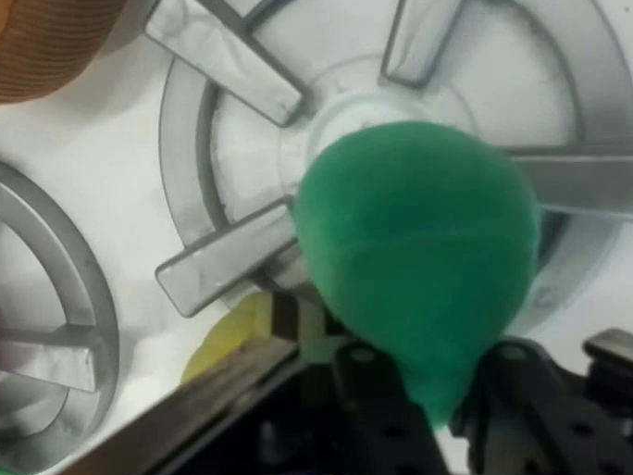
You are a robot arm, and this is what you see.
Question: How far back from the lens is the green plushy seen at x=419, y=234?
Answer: 0.136 m

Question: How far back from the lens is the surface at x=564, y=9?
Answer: 0.172 m

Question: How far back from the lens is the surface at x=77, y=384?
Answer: 0.218 m

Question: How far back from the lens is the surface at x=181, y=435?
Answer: 0.106 m

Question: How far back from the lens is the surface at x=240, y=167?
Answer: 0.218 m

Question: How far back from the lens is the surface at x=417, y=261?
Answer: 0.134 m

